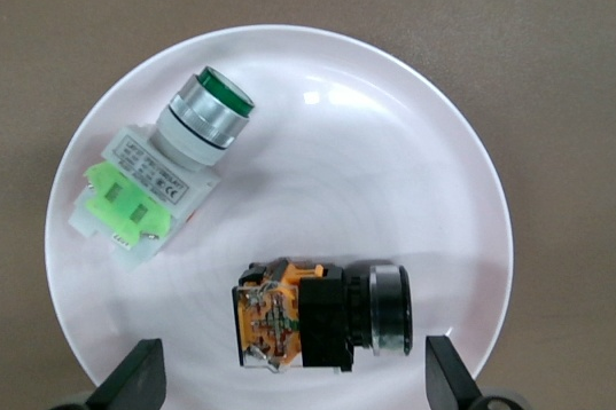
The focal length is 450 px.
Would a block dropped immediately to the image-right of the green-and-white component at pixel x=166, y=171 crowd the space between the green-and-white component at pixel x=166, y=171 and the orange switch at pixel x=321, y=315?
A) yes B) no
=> A
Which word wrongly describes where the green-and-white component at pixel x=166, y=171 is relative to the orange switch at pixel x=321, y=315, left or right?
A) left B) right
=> B
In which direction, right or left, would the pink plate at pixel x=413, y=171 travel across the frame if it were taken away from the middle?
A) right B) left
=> A
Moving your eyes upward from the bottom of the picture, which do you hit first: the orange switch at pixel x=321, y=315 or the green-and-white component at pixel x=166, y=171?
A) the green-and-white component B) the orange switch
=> B
